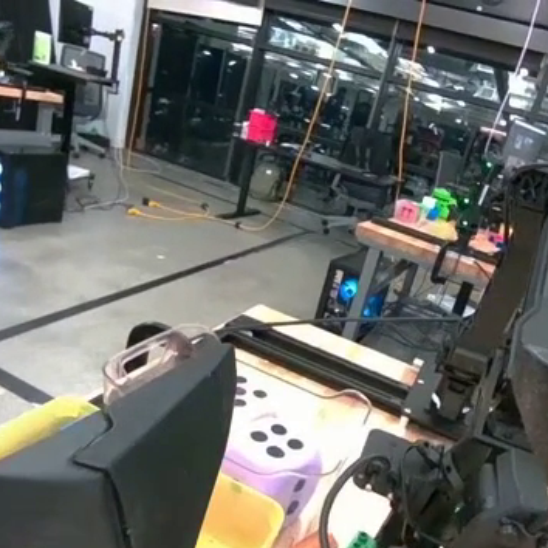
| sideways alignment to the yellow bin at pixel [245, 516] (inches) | left by 3.6 |
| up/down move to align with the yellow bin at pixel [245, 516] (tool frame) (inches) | down by 11.6 |
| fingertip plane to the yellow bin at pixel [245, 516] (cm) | 25.4 |
